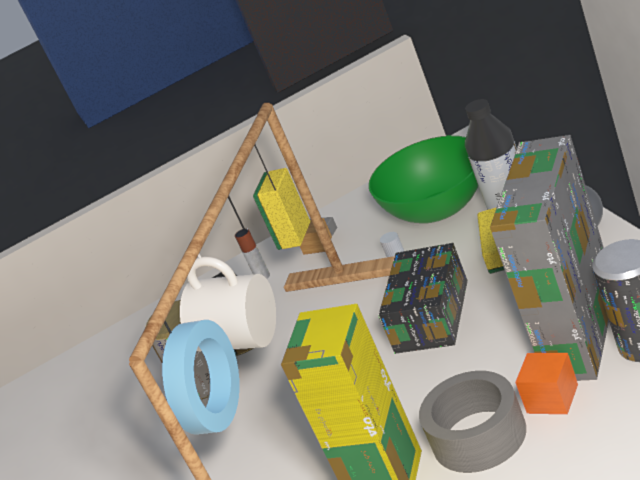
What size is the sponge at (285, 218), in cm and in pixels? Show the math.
Real span ≈ 10.1 cm
Opposite edges: (265, 172), (297, 245)
Span in pixels = sqrt((297 - 265)^2 + (245 - 172)^2) = 80 px
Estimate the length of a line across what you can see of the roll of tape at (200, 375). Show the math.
Real span ≈ 11.0 cm
Opposite edges: (194, 321), (207, 432)
Span in pixels = sqrt((207 - 194)^2 + (432 - 321)^2) = 112 px
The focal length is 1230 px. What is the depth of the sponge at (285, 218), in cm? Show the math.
Distance from the camera = focal length * real span / span in pixels = 1230 * 10.1 / 80 = 155.3 cm
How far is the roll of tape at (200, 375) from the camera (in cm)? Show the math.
Distance from the camera = focal length * real span / span in pixels = 1230 * 11.0 / 112 = 120.8 cm
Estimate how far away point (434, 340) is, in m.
1.448
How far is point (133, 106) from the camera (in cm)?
461.4
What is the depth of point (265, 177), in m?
1.543
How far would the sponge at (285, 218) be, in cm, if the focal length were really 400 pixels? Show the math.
Distance from the camera = focal length * real span / span in pixels = 400 * 10.1 / 80 = 50.5 cm
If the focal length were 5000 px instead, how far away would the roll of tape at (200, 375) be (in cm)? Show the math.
Distance from the camera = focal length * real span / span in pixels = 5000 * 11.0 / 112 = 491.1 cm
